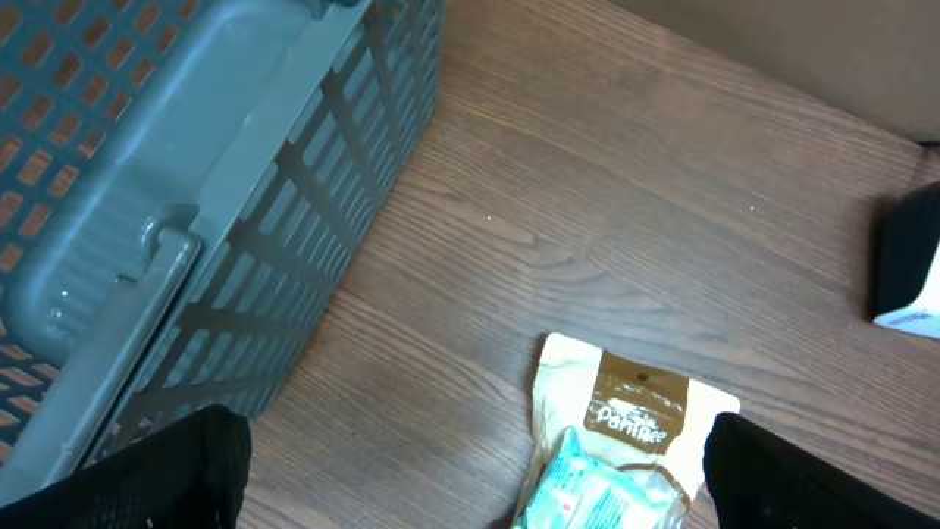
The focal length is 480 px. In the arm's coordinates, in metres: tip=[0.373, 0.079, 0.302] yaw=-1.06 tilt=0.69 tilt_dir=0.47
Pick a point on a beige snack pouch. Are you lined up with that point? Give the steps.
Beige snack pouch: at (632, 412)
Spot straight below the gripper: (457, 391)
Gap right in the picture ≈ 0.130 m
Gap up in the picture ≈ -0.013 m
Picture right, in the arm's axes = (cos(yaw), sin(yaw)) = (cos(-1.06), sin(-1.06)) = (0.489, -0.872)
Picture up, in the arm's axes = (-sin(yaw), cos(yaw)) = (0.872, 0.489)
Move = gap right × picture right + gap up × picture up = 0.130 × (0.489, -0.872) + (-0.013) × (0.872, 0.489) = (0.052, -0.120) m
Goal = tip + move = (0.373, 0.079) + (0.052, -0.120) = (0.425, -0.041) m
Distance to move = √(0.052² + (-0.120)²) = 0.131 m
Lined up (within 0.02 m)? 0.131 ≥ 0.02, so no
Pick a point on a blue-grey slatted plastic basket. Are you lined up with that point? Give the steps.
Blue-grey slatted plastic basket: at (213, 119)
Spot straight below the gripper: (457, 391)
Gap right in the picture ≈ -0.223 m
Gap up in the picture ≈ 0.235 m
Picture right, in the arm's axes = (cos(yaw), sin(yaw)) = (cos(-1.06), sin(-1.06)) = (0.489, -0.872)
Picture up, in the arm's axes = (-sin(yaw), cos(yaw)) = (0.872, 0.489)
Move = gap right × picture right + gap up × picture up = -0.223 × (0.489, -0.872) + 0.235 × (0.872, 0.489) = (0.096, 0.309) m
Goal = tip + move = (0.373, 0.079) + (0.096, 0.309) = (0.469, 0.388) m
Distance to move = √(0.096² + 0.309²) = 0.324 m
Lined up (within 0.02 m)? 0.324 ≥ 0.02, so no
